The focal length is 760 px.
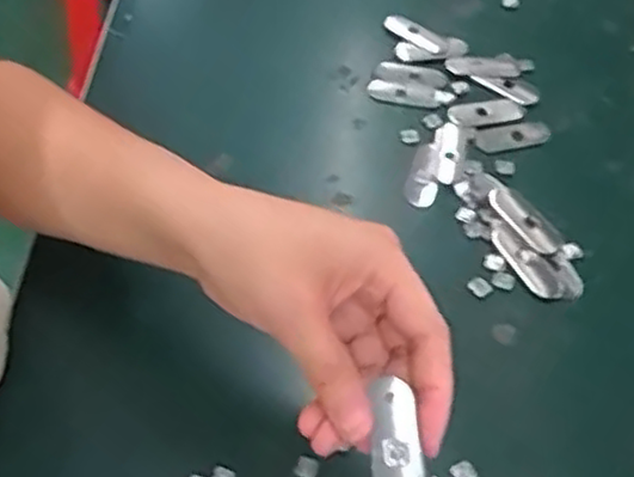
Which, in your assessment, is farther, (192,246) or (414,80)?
(414,80)

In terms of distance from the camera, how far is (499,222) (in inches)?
18.54

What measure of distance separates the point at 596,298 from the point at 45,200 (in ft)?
1.016

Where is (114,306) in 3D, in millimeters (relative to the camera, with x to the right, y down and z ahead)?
(-127, 43, 469)

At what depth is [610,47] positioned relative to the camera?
0.558 m

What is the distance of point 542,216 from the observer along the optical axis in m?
0.474

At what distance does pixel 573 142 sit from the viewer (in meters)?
0.513

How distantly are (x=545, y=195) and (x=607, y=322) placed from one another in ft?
0.284

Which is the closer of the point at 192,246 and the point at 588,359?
the point at 192,246

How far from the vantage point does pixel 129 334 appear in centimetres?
46.6

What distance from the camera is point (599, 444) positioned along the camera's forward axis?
403mm

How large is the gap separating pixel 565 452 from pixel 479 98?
24.0 centimetres

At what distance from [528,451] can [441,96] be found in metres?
0.240

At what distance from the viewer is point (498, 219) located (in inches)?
18.57

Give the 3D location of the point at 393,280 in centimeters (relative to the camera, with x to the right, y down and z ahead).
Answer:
(2.9, 1.6, 29.6)

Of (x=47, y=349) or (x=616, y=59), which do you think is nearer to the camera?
(x=47, y=349)

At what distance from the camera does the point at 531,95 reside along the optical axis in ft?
1.737

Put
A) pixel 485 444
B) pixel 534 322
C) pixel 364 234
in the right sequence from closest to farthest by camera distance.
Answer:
pixel 364 234
pixel 485 444
pixel 534 322

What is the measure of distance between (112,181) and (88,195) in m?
0.018

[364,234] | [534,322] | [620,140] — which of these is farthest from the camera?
[620,140]

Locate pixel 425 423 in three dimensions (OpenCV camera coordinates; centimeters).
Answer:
(4.0, 6.8, 28.9)

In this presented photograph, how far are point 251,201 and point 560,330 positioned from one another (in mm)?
217

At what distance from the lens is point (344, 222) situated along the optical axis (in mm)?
303
